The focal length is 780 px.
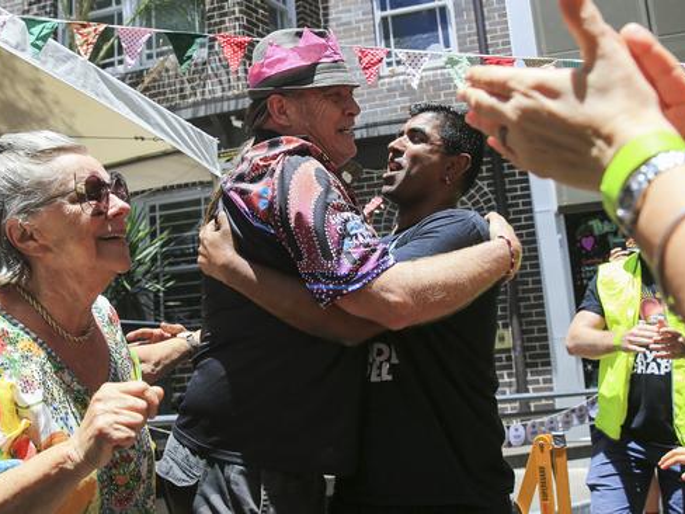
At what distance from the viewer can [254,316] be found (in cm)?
210

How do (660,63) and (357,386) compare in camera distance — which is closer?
(660,63)

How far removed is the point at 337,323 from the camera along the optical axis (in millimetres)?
1973

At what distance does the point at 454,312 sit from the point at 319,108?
2.40 ft

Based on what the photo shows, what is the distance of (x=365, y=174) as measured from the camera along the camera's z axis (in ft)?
34.7

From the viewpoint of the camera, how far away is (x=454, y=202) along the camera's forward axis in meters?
2.73

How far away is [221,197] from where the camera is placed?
2.22m

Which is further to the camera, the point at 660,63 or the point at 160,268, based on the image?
the point at 160,268

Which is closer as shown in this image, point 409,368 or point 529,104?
point 529,104

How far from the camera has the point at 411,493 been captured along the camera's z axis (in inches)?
82.4

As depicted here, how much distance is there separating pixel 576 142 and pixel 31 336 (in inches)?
59.0

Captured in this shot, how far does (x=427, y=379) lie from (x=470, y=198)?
8.27m

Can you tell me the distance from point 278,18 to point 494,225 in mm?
9892

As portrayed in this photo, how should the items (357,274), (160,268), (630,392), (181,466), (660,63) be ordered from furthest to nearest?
(160,268) > (630,392) > (181,466) > (357,274) > (660,63)

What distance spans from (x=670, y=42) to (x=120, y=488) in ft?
31.4

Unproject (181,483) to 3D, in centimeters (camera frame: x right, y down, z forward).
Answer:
(-45, 64, 218)

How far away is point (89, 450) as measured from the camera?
1.63 m

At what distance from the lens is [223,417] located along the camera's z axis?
2.08 metres

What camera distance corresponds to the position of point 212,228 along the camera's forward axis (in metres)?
2.21

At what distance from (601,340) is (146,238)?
7.12 m

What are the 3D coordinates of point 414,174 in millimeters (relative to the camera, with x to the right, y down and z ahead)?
(250, -284, 2685)

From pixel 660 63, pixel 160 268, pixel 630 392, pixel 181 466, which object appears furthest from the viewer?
pixel 160 268

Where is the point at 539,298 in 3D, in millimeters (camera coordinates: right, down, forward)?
(2487, 522, 9763)
